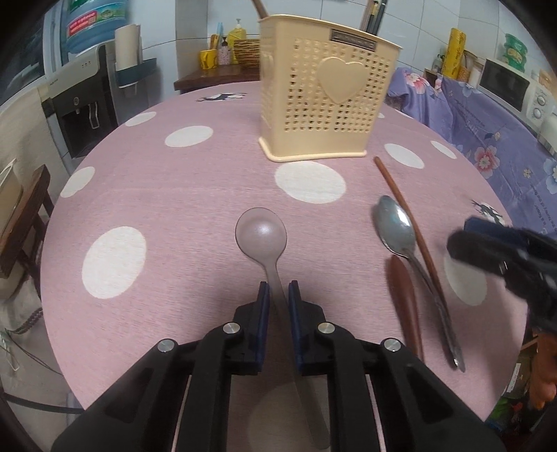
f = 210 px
Please report the distance between the lens and the spot at x=99, y=206. No need to be exact. Approx. 17 cm
The spot at x=280, y=108 further away than the spot at x=311, y=349? Yes
Looking at this photo, is the spot at x=214, y=147 or the spot at x=376, y=114 farther from where the picture was taken? The spot at x=214, y=147
Please report the distance between the lens and the spot at x=193, y=106. No need to be exact. Approx. 34 cm
